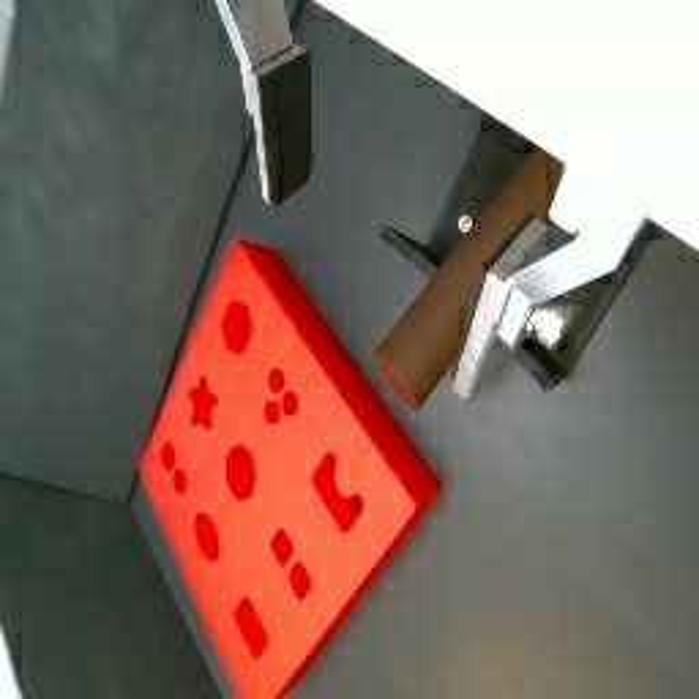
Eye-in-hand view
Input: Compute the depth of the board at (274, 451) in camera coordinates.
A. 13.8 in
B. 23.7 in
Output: A. 13.8 in
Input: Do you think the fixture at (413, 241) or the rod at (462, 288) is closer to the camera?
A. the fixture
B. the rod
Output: B. the rod
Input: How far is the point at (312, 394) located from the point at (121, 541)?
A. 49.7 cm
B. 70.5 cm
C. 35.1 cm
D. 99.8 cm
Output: C. 35.1 cm
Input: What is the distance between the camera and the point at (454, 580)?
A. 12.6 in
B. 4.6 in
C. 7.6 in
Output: A. 12.6 in
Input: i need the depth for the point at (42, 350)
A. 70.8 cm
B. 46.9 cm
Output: B. 46.9 cm
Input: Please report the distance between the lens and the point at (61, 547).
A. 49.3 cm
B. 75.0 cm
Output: A. 49.3 cm
